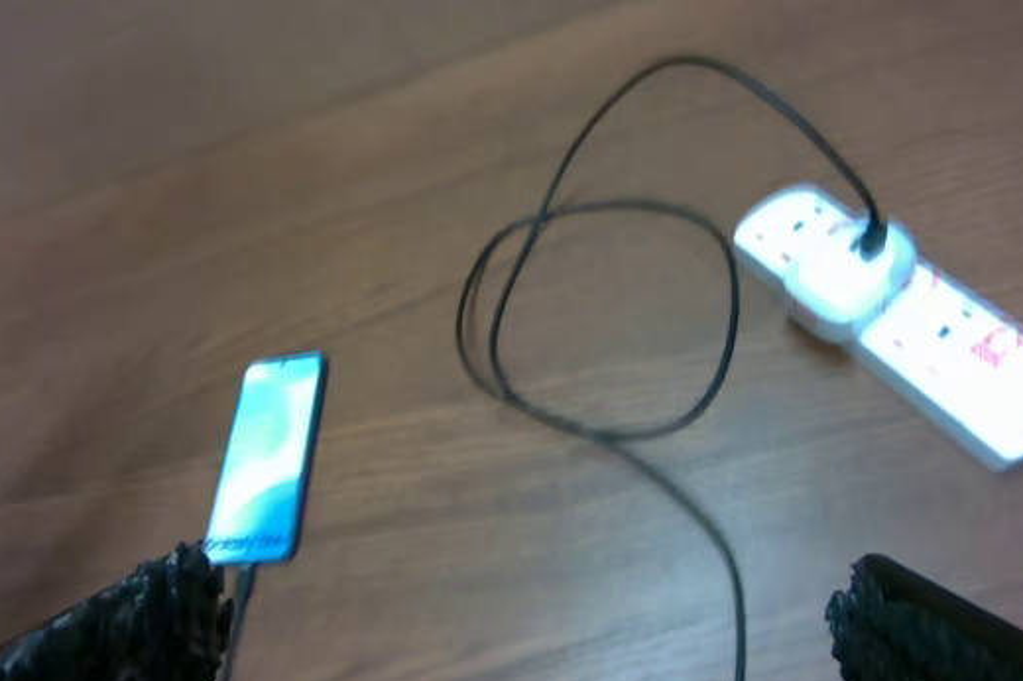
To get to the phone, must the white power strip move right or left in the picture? Left
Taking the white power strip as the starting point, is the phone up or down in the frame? Down
